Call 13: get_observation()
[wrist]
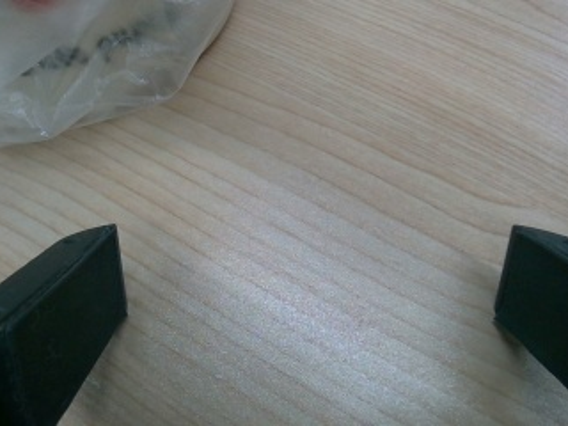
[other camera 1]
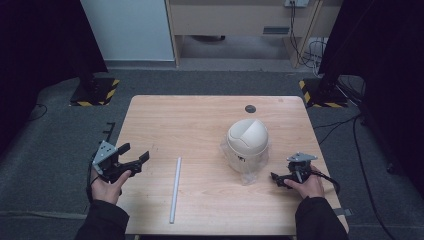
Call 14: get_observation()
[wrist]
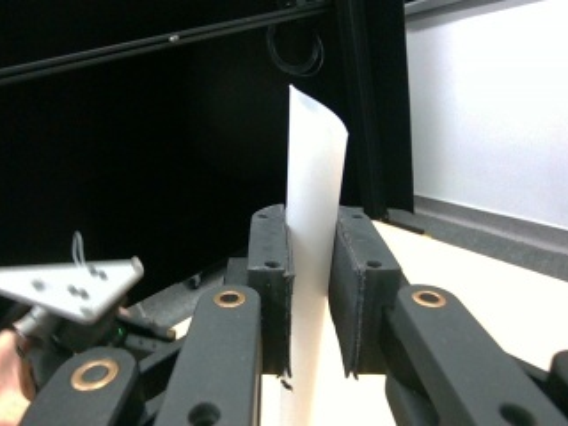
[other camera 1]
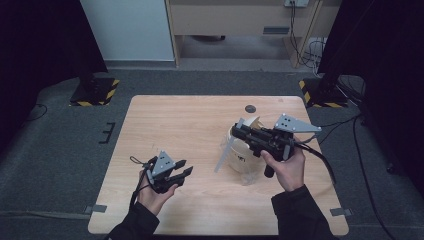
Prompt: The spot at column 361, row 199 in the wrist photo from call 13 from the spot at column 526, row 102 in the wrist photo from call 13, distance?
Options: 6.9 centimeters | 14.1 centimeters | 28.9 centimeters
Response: 6.9 centimeters

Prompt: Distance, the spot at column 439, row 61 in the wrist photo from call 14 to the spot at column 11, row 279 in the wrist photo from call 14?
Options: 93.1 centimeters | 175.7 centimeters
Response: 175.7 centimeters

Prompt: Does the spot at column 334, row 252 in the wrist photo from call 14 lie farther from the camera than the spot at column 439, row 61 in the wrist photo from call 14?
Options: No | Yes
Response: No

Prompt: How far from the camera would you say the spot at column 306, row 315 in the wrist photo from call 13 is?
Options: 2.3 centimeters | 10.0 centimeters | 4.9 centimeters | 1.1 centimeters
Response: 10.0 centimeters

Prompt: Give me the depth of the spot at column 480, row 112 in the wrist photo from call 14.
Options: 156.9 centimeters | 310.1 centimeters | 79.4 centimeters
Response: 156.9 centimeters

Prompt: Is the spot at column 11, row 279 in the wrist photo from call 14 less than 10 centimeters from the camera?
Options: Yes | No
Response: No

